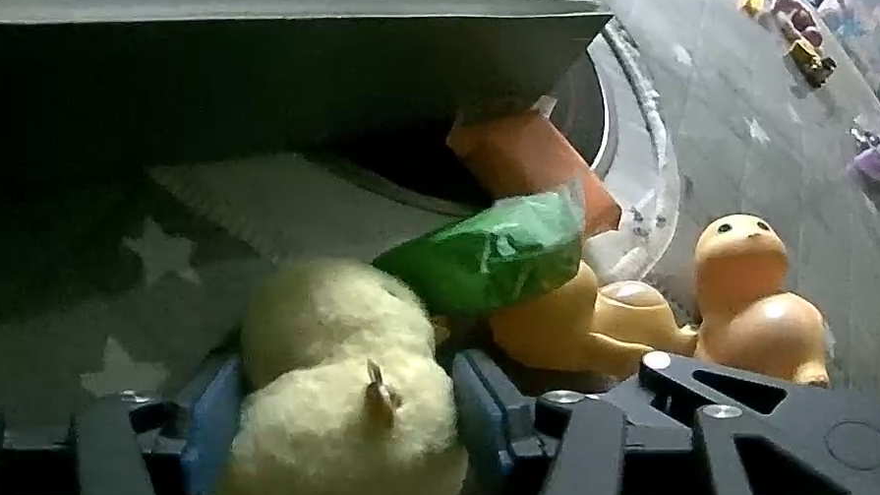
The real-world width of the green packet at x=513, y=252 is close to 2.4 cm.
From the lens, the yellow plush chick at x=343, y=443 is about 13.9 cm away.
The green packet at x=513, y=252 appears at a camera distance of 17.8 cm.
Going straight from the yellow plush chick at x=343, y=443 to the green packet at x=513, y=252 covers 6.7 cm.
